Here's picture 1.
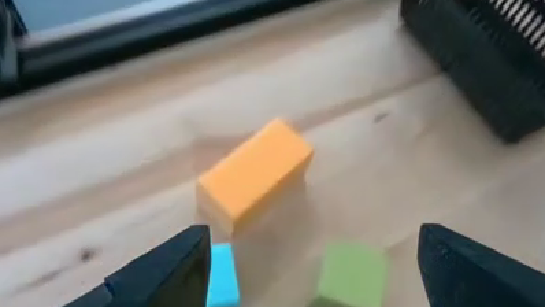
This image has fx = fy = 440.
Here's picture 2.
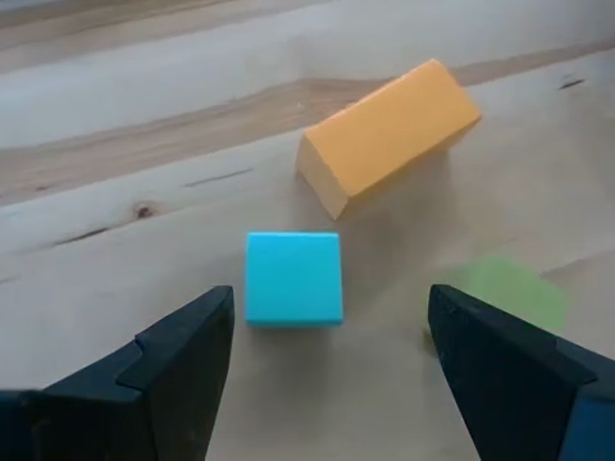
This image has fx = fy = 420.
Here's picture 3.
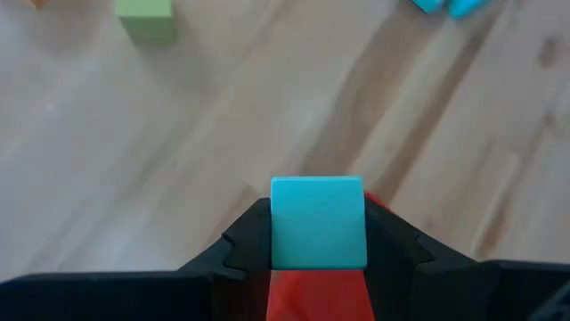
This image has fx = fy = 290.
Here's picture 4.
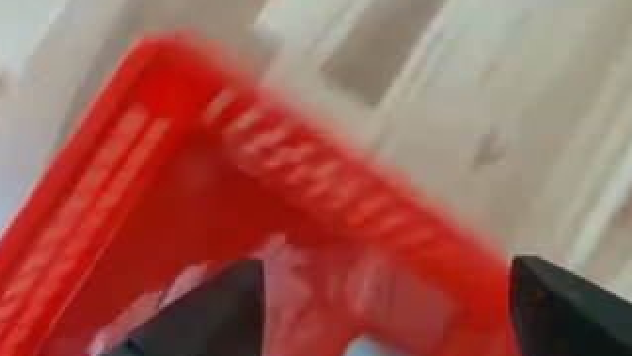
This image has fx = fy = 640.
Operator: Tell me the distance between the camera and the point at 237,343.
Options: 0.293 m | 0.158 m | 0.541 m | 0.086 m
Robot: 0.086 m
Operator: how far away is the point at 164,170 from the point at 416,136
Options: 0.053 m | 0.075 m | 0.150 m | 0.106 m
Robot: 0.075 m
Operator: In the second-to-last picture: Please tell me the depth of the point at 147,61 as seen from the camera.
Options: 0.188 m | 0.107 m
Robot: 0.188 m
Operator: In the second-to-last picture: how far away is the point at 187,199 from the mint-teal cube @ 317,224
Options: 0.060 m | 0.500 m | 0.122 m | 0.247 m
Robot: 0.122 m
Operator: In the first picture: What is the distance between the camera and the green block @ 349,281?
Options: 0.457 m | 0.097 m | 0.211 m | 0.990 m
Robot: 0.211 m
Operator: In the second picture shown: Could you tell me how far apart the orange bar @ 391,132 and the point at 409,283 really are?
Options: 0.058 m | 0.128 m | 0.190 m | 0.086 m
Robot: 0.058 m
